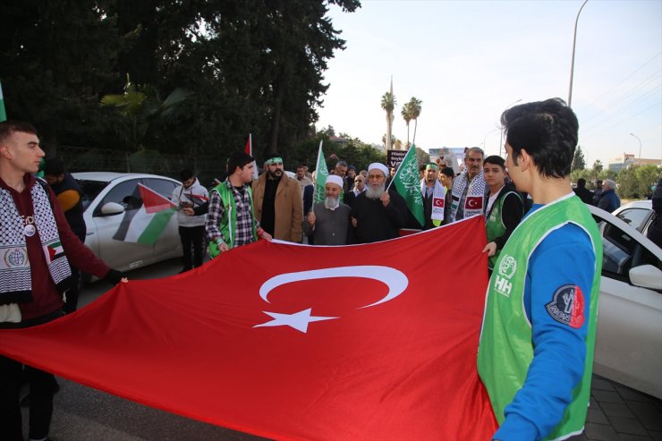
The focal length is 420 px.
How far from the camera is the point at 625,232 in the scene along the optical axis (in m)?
3.60

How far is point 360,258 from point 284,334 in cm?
150

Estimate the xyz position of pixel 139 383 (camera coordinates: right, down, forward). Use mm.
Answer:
(-998, 846, 2209)

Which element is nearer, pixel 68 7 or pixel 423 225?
pixel 423 225

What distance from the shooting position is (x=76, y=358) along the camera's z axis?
8.01ft

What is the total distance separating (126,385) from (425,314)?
1869 millimetres

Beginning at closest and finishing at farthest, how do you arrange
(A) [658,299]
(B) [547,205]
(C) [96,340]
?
(B) [547,205]
(C) [96,340]
(A) [658,299]

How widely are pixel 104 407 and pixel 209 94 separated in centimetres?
1701

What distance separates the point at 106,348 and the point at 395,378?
1804 millimetres

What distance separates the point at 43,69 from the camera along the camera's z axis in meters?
9.96

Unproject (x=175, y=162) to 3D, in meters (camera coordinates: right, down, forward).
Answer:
(-5.98, -2.24, 16.38)

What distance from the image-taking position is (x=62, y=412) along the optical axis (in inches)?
134

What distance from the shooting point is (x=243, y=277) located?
153 inches

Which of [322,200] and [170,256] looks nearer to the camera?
[322,200]

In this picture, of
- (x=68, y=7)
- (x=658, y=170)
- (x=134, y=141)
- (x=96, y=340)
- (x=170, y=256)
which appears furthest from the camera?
(x=658, y=170)

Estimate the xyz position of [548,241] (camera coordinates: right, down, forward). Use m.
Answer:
(0.71, 0.07, 1.38)

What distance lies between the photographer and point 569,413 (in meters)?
1.45

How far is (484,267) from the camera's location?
3482 mm

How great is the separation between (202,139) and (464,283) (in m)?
16.8

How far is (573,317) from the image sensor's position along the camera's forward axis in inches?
50.7

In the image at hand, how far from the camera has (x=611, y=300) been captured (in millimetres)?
3490

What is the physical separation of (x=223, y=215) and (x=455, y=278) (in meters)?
2.54

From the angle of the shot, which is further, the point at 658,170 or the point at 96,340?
the point at 658,170
